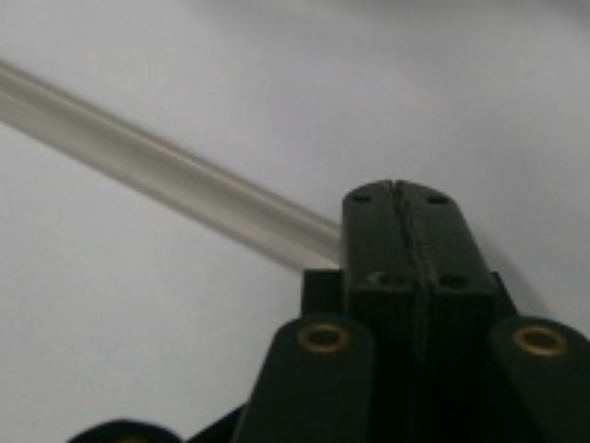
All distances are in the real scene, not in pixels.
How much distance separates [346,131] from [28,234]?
0.257 ft

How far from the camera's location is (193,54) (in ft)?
0.52

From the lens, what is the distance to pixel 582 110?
0.15 metres

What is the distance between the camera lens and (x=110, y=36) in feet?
0.54

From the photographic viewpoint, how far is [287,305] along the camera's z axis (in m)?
0.14

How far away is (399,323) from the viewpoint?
7.6 cm

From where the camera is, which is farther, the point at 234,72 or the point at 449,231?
the point at 234,72

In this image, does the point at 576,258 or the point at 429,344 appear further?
the point at 576,258

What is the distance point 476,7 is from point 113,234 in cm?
10.3

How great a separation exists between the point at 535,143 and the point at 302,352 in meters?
0.10

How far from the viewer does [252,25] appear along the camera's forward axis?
0.16 metres

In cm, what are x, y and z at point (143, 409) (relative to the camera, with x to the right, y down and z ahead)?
(-2.9, 3.5, 12.5)

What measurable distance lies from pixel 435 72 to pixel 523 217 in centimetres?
4.0

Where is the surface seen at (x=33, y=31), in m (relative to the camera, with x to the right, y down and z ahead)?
(-0.067, -0.049, 0.165)

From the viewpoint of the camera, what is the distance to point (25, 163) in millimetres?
157

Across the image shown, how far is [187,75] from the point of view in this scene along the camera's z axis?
158mm
